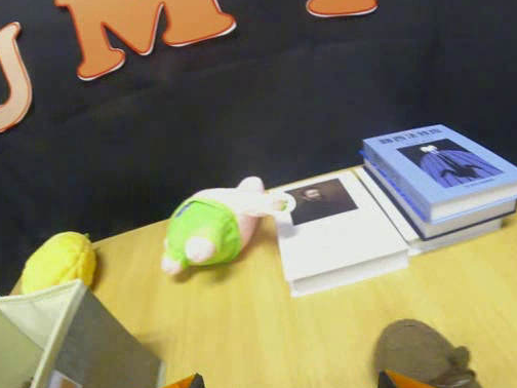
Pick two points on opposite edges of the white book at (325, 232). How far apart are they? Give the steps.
True size ≈ 16.2 cm
Endpoints: (278, 246), (386, 215)
Size in the image = √((386 − 278)² + (246 − 215)²) = 112 px
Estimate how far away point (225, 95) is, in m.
0.642
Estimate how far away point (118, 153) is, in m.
0.684
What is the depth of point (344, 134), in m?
0.729
